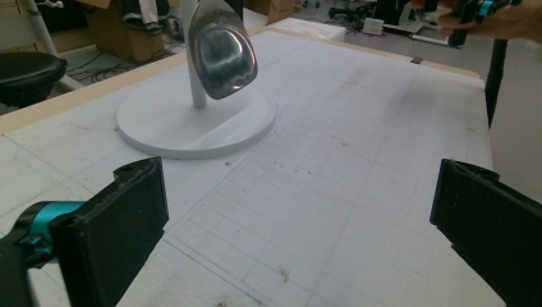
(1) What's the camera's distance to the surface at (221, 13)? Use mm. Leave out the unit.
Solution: 275
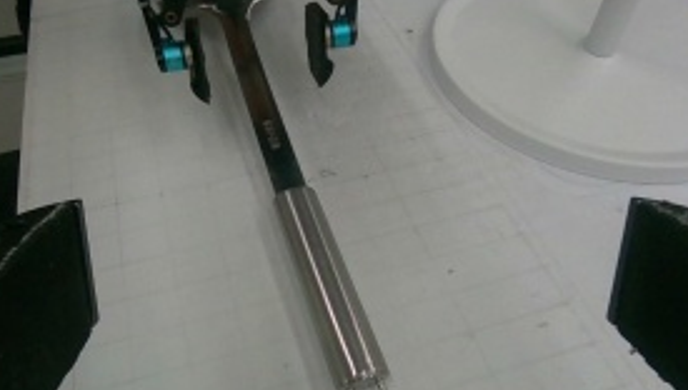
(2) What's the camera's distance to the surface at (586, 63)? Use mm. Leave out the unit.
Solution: 350
